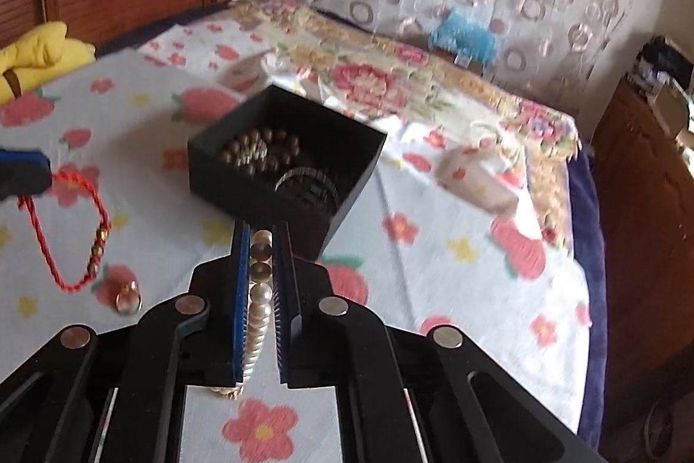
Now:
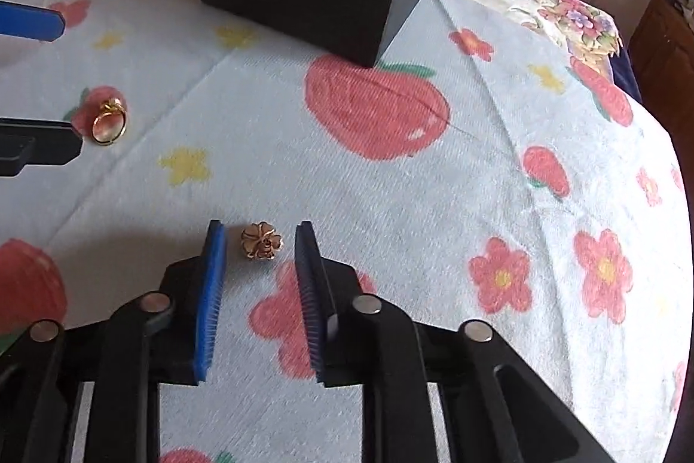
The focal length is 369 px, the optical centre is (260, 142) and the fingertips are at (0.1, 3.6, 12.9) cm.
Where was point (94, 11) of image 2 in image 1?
[103, 183]
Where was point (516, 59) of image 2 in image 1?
[438, 236]
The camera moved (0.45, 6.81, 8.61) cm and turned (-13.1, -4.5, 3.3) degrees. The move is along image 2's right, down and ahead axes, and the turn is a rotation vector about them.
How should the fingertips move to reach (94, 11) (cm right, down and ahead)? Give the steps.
Same point in image 1: (103, 183)
Lens distortion: too large to triangulate
Estimated depth ≈ 24.0 cm
Right of the camera ≈ -12.2 cm
Down from the camera ≈ -9.6 cm
Offset = (right, down, depth) - fingertips = (-12.2, -9.6, 24.0) - (0.1, 3.6, 12.9) = (-12.3, -13.2, 11.1) cm
Between the fingers? no
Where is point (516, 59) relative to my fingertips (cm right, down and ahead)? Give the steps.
Same point in image 1: (438, 236)
Lens distortion: too large to triangulate
Estimated depth ≈ 21.5 cm
Right of the camera ≈ 18.5 cm
Down from the camera ≈ -6.0 cm
Offset = (right, down, depth) - fingertips = (18.5, -6.0, 21.5) - (0.1, 3.6, 12.9) = (18.4, -9.6, 8.6) cm
Between the fingers? no
